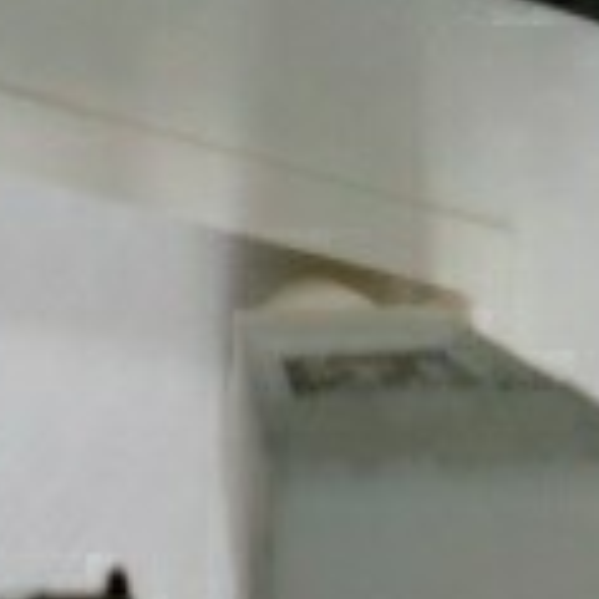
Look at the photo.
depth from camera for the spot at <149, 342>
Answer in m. 0.148 m or so.
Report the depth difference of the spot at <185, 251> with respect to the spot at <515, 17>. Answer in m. About 0.024 m further away.
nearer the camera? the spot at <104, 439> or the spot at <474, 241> The spot at <474, 241>.
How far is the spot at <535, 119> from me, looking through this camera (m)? Approximately 0.125 m.
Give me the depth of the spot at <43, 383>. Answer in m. 0.146 m.
